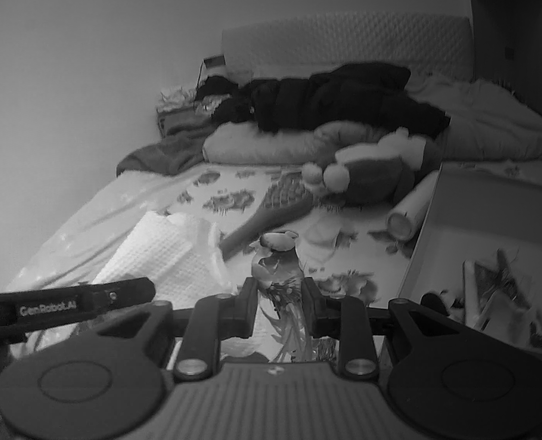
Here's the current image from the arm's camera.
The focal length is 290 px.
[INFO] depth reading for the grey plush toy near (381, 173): 0.505 m.
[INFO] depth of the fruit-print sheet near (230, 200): 0.691 m.
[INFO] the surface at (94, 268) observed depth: 0.533 m.
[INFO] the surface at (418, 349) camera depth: 0.063 m.
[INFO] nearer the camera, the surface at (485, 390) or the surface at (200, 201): The surface at (485, 390).
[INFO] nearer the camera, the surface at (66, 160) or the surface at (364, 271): The surface at (364, 271).
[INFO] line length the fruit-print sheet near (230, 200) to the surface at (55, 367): 0.648 m.
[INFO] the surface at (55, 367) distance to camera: 0.050 m.
